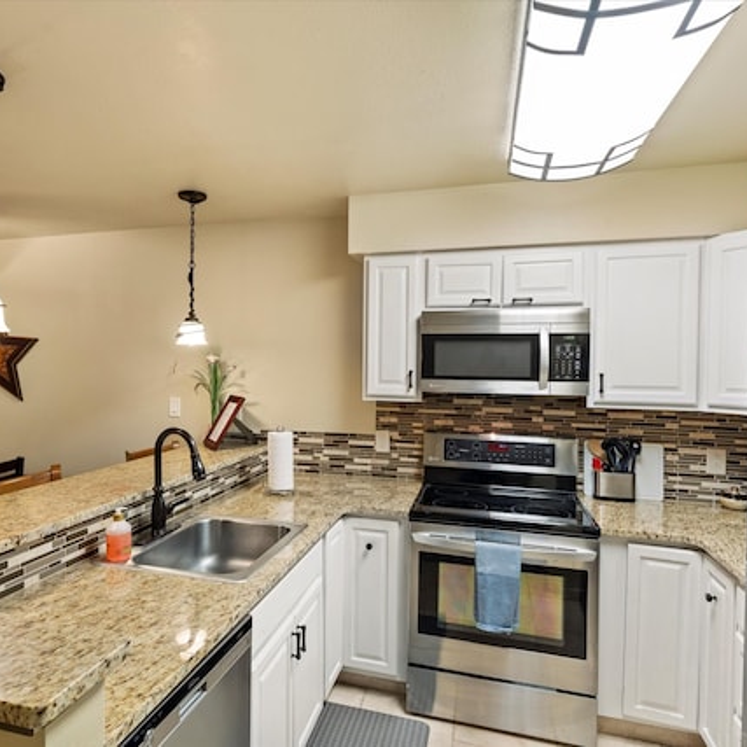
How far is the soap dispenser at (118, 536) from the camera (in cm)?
169.8
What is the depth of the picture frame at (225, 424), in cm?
306.8
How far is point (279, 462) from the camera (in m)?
2.574
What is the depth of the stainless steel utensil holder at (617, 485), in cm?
251.8
